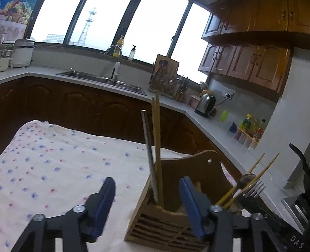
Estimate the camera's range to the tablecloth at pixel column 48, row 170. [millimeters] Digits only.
254
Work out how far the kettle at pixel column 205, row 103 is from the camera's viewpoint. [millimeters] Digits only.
1403
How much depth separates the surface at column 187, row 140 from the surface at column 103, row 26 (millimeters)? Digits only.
281
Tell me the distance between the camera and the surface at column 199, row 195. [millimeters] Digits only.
85
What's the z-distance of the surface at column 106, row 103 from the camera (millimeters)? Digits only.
1023
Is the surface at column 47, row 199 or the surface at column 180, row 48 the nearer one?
surface at column 47, row 199
